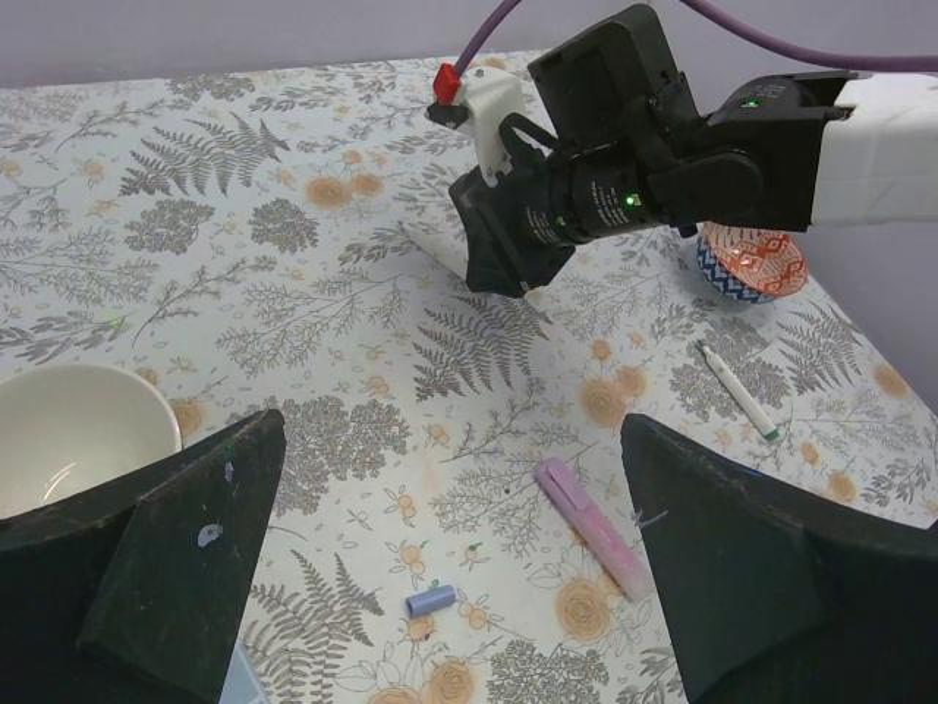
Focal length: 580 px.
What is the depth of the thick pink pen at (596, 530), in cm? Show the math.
True size ≈ 11.9 cm
Edge pixels: (543, 463), (646, 594)
Size in the image = √((646 - 543)² + (594 - 463)²) = 167 px
Depth = focal length × true size / size in the image = 580 × 11.9 / 167 = 41.3 cm
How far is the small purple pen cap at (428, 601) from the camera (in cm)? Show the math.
True size ≈ 3.4 cm
Edge pixels: (407, 610), (456, 590)
Size in the image = √((456 - 407)² + (610 - 590)²) = 53 px
Depth = focal length × true size / size in the image = 580 × 3.4 / 53 = 37.2 cm
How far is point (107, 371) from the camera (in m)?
0.314
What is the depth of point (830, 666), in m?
0.069
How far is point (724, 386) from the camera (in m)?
0.547
